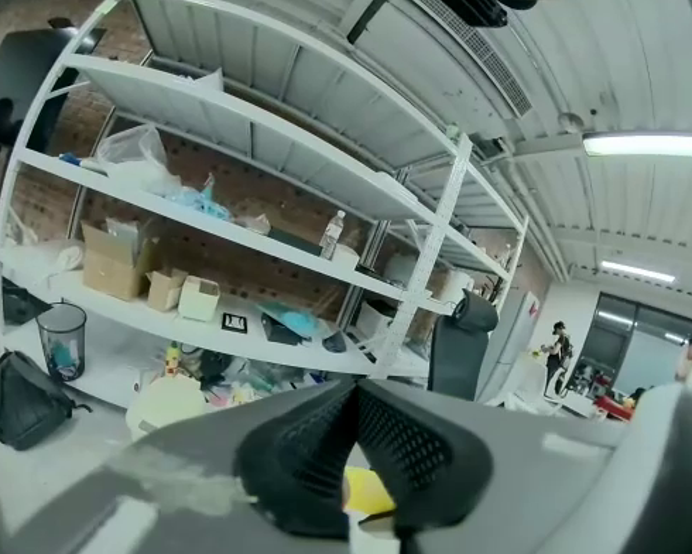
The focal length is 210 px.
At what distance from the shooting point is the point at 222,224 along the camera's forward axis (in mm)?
638

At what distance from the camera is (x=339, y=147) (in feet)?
4.23

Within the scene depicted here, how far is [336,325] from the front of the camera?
147.1 cm

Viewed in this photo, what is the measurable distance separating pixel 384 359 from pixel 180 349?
1.13 metres

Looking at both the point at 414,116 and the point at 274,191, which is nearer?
the point at 414,116

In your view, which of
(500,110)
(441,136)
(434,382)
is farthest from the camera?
(500,110)

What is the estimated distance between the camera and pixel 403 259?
4.803ft

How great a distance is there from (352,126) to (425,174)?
1.915 ft

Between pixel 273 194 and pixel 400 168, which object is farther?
pixel 400 168

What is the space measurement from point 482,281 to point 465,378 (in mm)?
1494

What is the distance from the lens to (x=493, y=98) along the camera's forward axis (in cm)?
105.6

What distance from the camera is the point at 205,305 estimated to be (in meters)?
0.75

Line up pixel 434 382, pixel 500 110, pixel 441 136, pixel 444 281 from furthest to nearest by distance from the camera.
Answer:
pixel 444 281
pixel 500 110
pixel 441 136
pixel 434 382

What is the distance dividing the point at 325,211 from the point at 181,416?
130.0cm

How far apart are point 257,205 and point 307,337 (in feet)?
2.80

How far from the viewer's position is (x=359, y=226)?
4.902ft

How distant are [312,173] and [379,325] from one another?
0.99 meters

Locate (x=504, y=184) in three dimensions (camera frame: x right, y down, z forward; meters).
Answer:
(1.587, -0.917, 1.728)

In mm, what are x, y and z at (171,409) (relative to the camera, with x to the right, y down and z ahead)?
(-562, 431, 512)

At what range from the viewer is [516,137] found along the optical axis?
57.88 inches

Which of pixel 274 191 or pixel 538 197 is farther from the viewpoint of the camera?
pixel 538 197

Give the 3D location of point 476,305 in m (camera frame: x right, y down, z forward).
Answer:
(0.543, 0.123, 0.803)

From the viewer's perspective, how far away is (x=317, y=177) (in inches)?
42.00
